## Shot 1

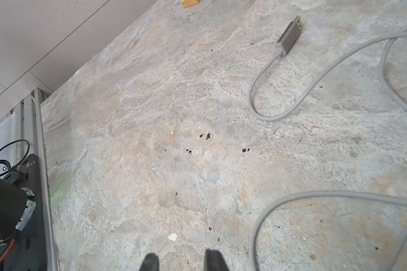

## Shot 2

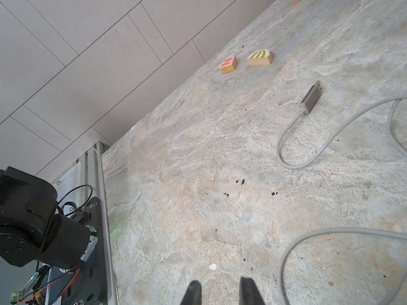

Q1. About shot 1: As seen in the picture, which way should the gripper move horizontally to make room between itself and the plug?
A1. left

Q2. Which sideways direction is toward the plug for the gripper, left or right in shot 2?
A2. right

